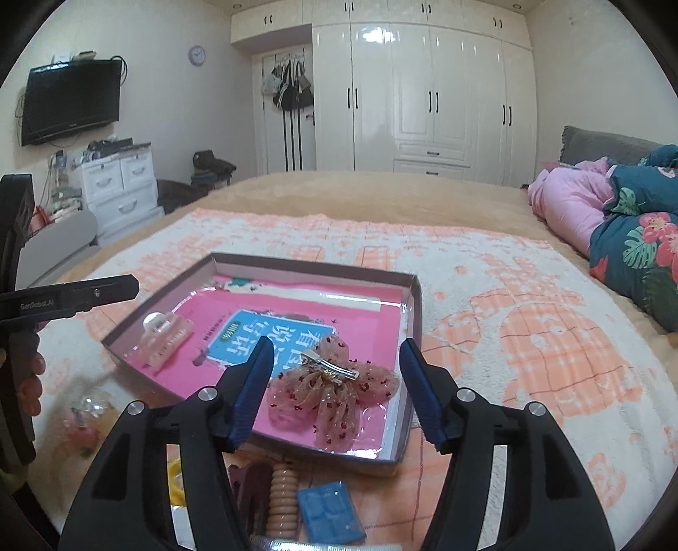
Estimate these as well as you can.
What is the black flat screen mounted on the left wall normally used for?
Watching television programmes

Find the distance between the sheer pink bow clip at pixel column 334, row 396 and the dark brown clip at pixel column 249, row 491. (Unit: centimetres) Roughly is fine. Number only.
9

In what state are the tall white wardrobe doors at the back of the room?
Shut

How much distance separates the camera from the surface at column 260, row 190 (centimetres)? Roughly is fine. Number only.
105

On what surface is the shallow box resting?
The box is resting on a bed covered with a white and orange patterned cloth.

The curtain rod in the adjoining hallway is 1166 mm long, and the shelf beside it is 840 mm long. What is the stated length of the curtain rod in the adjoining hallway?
The curtain rod is stated to be 1166 mm long.

